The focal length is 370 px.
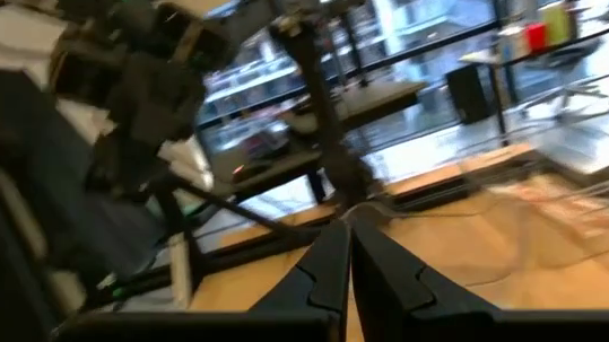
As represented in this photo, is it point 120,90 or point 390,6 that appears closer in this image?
point 120,90

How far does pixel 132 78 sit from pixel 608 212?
608mm

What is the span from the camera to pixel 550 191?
584mm

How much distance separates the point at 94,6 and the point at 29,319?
276.4cm

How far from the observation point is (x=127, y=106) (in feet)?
0.97

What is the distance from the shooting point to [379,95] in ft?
4.06

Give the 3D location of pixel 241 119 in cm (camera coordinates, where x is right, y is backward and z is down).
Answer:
(-61.0, -357.8, -50.5)

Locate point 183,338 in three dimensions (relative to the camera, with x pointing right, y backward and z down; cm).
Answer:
(-1.1, -3.5, 1.6)

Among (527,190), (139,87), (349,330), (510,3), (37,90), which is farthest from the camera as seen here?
(510,3)

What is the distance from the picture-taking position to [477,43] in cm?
343.0

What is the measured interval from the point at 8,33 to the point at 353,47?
2689 mm

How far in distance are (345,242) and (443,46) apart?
3827mm

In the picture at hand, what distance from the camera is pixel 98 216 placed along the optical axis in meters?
2.68

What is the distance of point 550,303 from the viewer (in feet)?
1.34

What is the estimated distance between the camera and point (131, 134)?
11.77 inches

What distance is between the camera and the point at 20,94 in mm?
2604

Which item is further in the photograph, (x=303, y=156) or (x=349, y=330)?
(x=303, y=156)

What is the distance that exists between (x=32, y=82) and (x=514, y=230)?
3.36 metres

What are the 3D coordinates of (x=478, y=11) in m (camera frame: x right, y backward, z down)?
(1.636, -3.347, -1.499)

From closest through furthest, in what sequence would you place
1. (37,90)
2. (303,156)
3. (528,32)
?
(303,156)
(528,32)
(37,90)

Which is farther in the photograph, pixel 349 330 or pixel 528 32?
pixel 528 32

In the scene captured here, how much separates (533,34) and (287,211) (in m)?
1.97

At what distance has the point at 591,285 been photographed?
16.22 inches
